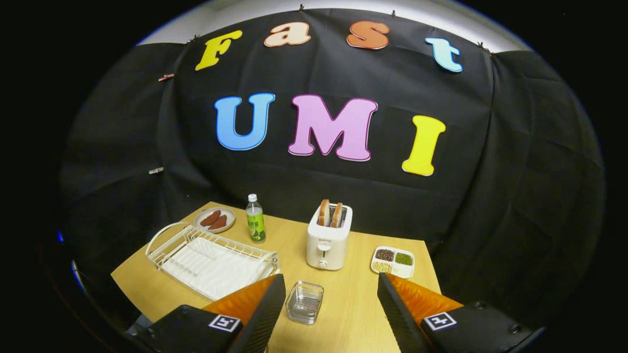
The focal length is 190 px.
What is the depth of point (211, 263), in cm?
49.1
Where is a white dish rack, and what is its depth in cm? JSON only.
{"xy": [215, 264], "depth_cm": 49.5}
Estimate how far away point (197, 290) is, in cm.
37.9
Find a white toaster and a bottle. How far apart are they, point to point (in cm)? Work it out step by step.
White toaster: pixel (326, 238), depth ≈ 50.9 cm
Bottle: pixel (253, 210), depth ≈ 59.9 cm
Offset in the image plane ≈ 26.2 cm
Depth offset = 59.9 - 50.9 = 9.0 cm
Total distance = sqrt(offset in the image plane^2 + depth offset^2) = sqrt(26.2^2 + 9.0^2) = 27.7 cm
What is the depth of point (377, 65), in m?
0.55
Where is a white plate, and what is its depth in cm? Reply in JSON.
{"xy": [207, 212], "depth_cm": 76.1}
